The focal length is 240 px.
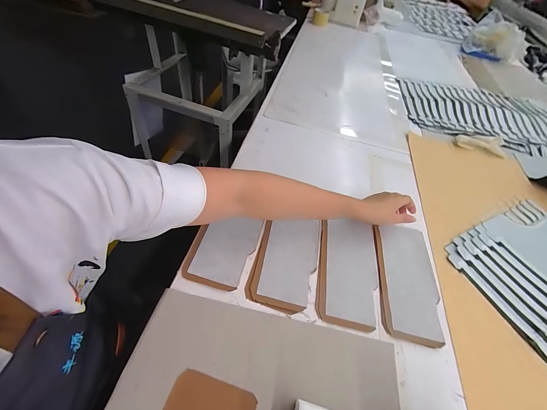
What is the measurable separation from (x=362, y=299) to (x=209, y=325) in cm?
24.9

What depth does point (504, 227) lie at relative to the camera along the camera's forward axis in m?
0.558

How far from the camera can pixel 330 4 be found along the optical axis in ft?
4.501

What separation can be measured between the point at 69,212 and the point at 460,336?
550mm

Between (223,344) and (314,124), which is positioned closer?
(223,344)

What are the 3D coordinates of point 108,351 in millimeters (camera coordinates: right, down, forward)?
(-263, 235, 390)

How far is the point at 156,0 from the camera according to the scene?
795 millimetres

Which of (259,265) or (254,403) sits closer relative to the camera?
(254,403)

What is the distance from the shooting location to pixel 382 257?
0.457m

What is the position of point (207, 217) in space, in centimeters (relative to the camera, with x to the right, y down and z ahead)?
(-9.6, 1.7, 35.2)

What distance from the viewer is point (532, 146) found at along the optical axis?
0.784m

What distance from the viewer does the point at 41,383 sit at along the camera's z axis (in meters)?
0.228

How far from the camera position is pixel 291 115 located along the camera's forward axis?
72.6cm

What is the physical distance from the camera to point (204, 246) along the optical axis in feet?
1.392

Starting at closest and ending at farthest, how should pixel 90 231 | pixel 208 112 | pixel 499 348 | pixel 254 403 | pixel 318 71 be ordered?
pixel 90 231 → pixel 254 403 → pixel 499 348 → pixel 208 112 → pixel 318 71

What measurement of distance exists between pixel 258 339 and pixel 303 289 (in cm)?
10.4

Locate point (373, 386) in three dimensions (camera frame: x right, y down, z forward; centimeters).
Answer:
(13.9, 25.1, 33.8)

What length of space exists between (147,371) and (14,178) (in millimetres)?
266

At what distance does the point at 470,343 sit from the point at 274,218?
1.225 ft

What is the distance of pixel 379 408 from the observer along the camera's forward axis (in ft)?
1.060

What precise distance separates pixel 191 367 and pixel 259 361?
90 mm

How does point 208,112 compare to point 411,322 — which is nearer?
point 411,322

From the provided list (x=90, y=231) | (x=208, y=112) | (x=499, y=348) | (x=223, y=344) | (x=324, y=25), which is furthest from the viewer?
(x=324, y=25)
